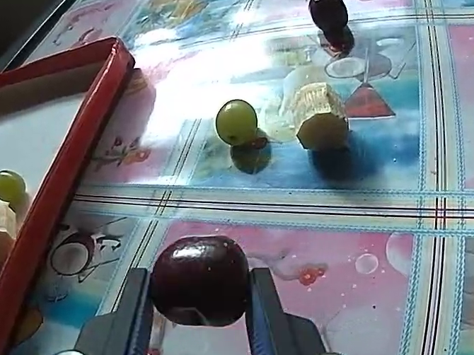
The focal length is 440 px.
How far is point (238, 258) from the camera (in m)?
0.116
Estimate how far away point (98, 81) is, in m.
0.299
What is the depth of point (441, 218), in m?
0.165
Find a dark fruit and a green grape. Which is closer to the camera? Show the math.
Dark fruit: at (199, 280), depth: about 11.1 cm
Green grape: at (238, 126), depth: about 23.2 cm
Compare the depths: 11.1 < 23.2
Answer: dark fruit
